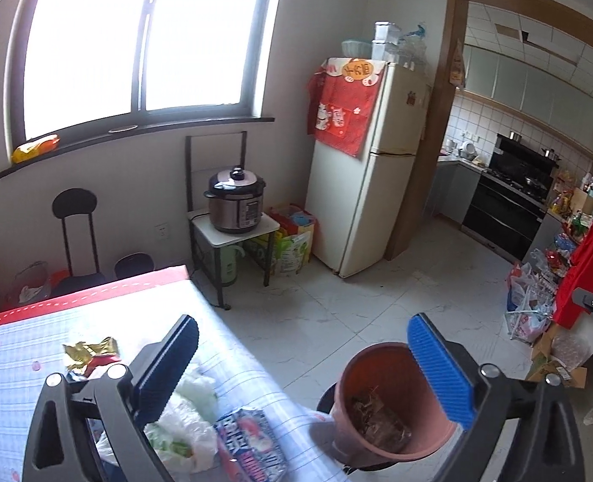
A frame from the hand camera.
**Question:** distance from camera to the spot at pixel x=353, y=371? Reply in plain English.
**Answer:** It's roughly 0.45 metres from the lens.

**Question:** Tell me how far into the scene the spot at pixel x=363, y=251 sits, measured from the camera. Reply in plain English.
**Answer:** The camera is 1.69 metres from the spot at pixel x=363, y=251.

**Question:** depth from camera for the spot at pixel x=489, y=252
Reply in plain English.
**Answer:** The camera is 2.38 metres from the spot at pixel x=489, y=252.

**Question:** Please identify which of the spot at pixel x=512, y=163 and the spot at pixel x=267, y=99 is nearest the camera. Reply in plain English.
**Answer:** The spot at pixel x=267, y=99 is closer.

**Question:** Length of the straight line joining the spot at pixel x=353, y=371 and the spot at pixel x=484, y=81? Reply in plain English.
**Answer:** Straight line: 3.41 metres.

